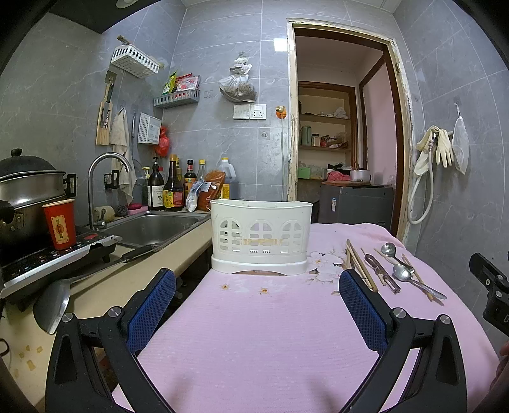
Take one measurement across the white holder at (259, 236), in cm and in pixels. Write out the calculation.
True size ~ 17.7 cm
Edges: (213, 236), (308, 239)
Size in pixels = sqrt((308 - 213)**2 + (239 - 236)**2) = 95 px
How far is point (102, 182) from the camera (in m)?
0.64
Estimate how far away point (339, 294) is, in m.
0.27
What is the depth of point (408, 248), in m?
0.92
